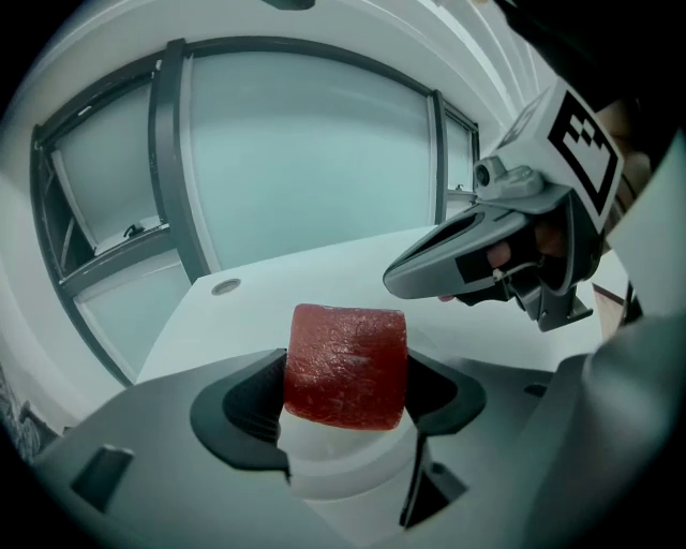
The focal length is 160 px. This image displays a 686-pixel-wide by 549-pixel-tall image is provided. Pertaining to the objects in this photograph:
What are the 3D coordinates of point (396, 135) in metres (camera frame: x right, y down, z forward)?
(0.330, -0.853, 0.796)

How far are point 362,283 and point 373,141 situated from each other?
2.946 ft

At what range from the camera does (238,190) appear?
560mm

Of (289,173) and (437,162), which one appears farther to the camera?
(437,162)

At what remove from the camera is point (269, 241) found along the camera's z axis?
0.711 meters

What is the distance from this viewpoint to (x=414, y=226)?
116.5 centimetres

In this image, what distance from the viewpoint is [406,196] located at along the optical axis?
1017 mm

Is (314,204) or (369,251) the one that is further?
(314,204)

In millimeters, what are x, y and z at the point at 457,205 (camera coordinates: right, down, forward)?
(1158, -689, 1370)

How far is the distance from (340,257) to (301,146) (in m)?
0.601

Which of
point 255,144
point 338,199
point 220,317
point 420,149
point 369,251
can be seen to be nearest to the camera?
point 220,317

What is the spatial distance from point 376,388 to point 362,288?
214 millimetres

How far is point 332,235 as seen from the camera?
861 millimetres

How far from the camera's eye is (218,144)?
0.443 metres

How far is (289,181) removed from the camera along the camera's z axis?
0.650m

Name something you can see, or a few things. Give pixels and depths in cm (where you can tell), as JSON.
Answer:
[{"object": "round white plate", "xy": [337, 458]}, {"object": "round grommet", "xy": [225, 286], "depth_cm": 30.0}]

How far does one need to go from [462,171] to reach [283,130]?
1685mm

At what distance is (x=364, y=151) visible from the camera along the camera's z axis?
2.470 feet
